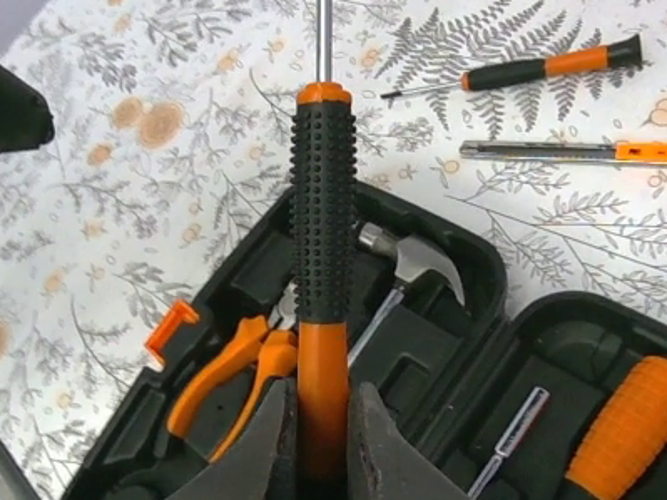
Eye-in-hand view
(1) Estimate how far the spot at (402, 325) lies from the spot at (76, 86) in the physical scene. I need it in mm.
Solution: 387
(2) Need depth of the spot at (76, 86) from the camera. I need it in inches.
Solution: 21.9
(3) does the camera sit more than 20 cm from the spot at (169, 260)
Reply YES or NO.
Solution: YES.
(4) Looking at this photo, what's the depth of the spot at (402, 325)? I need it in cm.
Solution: 31.2
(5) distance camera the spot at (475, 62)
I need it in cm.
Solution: 40.2
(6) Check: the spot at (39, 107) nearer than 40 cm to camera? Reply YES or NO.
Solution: YES.
